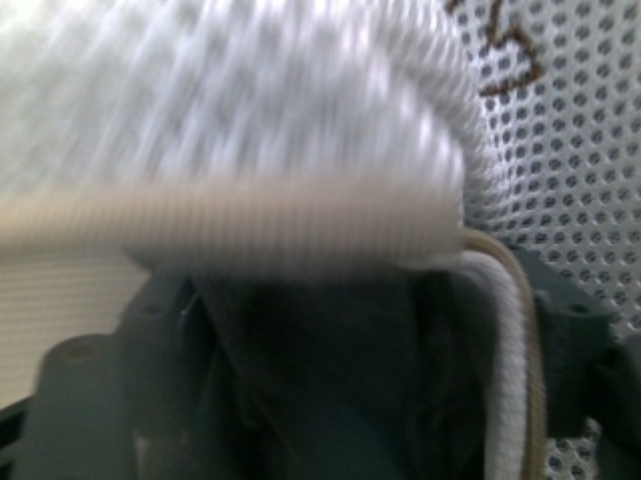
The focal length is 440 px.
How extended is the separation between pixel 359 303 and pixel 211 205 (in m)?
0.036

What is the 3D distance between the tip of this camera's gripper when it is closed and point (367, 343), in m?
0.033

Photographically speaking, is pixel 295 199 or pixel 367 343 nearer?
pixel 295 199

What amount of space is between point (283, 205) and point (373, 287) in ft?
0.099

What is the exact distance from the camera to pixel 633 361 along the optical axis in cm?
6.5

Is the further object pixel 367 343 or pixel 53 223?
pixel 367 343

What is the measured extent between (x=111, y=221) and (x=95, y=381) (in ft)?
0.074

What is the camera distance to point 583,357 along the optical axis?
0.073m

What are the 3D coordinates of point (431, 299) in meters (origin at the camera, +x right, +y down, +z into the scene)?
(0.022, 0.012, 0.086)

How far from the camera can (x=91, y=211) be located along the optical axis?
2.35 inches

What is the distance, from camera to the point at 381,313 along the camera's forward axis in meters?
0.084

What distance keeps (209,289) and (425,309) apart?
1.66 inches

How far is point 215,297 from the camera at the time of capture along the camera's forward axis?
0.082 metres

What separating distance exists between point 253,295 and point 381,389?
0.030 metres

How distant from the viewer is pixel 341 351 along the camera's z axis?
3.24 inches

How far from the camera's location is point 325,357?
0.269 ft

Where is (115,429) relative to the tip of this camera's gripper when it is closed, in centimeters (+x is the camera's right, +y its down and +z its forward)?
(-2.9, 1.7, -6.1)

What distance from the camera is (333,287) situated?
0.084 metres

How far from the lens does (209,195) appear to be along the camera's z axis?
61 mm

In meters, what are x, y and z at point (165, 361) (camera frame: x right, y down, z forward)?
(-0.025, 0.020, 0.069)

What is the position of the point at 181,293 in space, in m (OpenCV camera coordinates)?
(-0.025, 0.010, 0.078)

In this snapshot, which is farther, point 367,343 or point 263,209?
point 367,343
